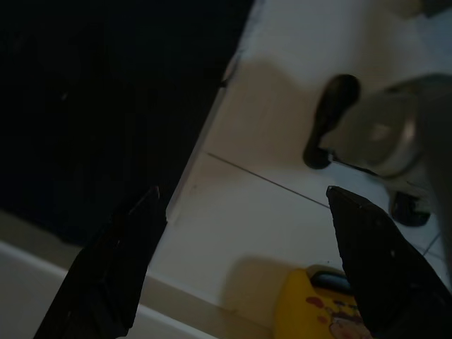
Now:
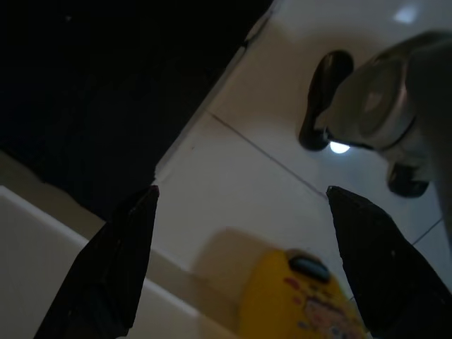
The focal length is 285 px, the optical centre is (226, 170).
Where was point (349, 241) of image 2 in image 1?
on the gripper
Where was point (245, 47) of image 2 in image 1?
[224, 87]
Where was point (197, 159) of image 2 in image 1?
[202, 197]
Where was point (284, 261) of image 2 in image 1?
[305, 279]
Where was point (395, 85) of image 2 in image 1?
moved
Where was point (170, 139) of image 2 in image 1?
[173, 183]
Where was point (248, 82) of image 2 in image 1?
[235, 118]
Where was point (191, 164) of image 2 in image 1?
[198, 203]
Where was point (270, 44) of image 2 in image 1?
[248, 78]
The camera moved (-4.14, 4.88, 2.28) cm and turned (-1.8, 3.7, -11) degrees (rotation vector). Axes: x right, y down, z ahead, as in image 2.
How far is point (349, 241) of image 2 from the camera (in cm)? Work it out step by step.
Same point in image 1: it moves with the camera, so can't triangulate
Estimated depth ~ 9.5 cm
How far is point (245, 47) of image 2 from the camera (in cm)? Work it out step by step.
Same point in image 1: (224, 87)
Lens distortion: small
Without the rotation = (224, 87) rotated by (1.8, -3.7, 11) degrees = (222, 77)
Parallax in y = 77 - 47 = 30 px
Pixels from centre = 77 - 170 = -93 px
Depth = (focal length * move down - pixels from centre * move ahead) / parallax = (285 * 4.88 - (-93) * 2.28) / 30 = (1390.8 - (-212.04)) / 30 = 1602.84 / 30 = 53.4 cm
